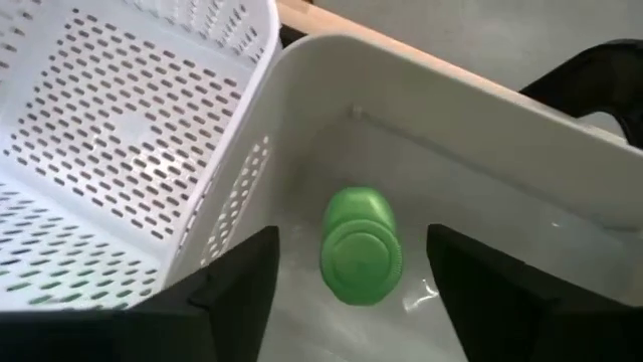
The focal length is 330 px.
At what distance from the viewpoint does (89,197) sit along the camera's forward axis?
0.196 metres

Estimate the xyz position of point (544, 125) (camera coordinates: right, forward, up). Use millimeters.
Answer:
(68, 101, 18)

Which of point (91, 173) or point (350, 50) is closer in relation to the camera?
point (350, 50)

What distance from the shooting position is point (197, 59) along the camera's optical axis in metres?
0.188

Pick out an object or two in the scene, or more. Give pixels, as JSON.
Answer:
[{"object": "grey bin", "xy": [482, 131]}, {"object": "green bottle", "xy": [360, 246]}]

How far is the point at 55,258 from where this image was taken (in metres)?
0.161

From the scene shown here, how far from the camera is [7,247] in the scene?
0.512 ft

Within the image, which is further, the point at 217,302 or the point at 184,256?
the point at 184,256

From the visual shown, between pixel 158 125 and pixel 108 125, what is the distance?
0.034m

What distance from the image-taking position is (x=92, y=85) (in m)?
0.199

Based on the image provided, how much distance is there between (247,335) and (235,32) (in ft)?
0.455

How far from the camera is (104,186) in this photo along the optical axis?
0.647 ft

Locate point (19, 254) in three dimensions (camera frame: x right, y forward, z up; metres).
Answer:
(-0.149, 0.155, -0.036)

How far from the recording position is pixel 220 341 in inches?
2.37

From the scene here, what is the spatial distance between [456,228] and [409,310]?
0.051 m

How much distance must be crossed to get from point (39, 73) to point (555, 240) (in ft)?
1.030

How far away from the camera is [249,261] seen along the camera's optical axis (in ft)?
0.254

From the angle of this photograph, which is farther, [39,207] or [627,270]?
[39,207]
